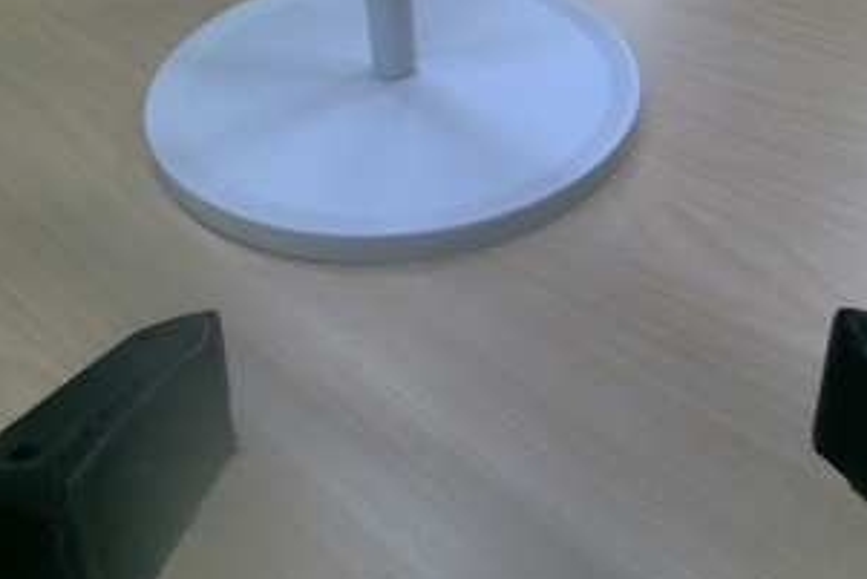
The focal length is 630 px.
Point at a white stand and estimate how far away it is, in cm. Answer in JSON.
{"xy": [349, 156], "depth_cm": 23.1}
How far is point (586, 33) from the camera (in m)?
0.28
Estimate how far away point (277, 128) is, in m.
0.24
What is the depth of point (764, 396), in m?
0.17
